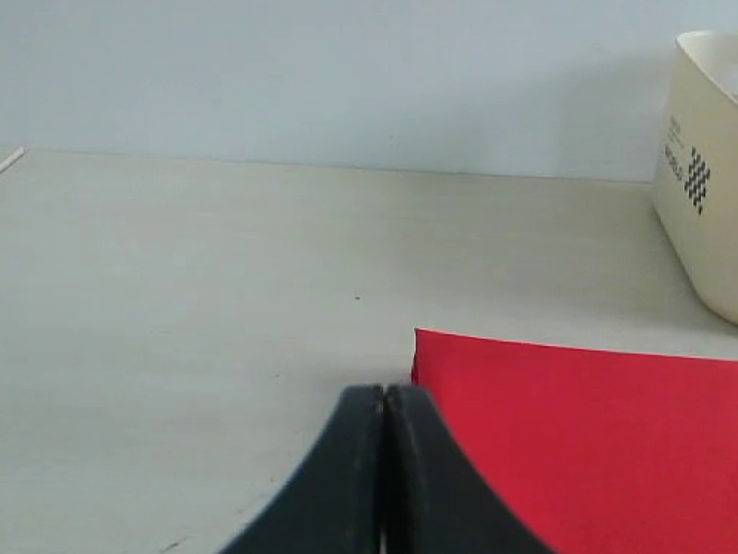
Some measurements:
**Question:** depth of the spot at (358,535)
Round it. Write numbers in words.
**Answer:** Eight centimetres

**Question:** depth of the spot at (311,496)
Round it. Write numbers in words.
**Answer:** Eight centimetres

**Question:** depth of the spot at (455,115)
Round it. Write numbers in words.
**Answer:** Sixty-four centimetres

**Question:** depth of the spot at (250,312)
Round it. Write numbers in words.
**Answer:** Forty-eight centimetres

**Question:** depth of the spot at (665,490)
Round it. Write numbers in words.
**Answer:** Thirty-four centimetres

